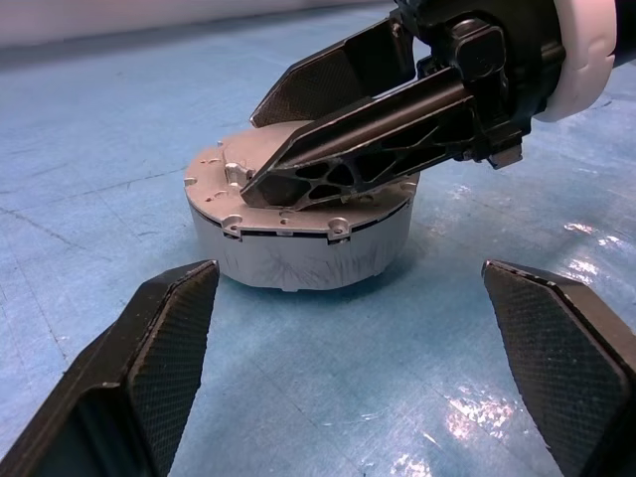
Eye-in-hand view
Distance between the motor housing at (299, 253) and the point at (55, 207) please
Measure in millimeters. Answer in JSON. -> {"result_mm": 160}
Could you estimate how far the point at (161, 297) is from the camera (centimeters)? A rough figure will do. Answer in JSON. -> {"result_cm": 8}
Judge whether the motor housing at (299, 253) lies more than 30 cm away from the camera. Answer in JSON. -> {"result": false}
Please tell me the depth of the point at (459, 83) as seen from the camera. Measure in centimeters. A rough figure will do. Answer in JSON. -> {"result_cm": 11}
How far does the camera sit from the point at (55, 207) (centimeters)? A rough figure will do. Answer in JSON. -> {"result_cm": 21}
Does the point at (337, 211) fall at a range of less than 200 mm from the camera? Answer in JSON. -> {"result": true}
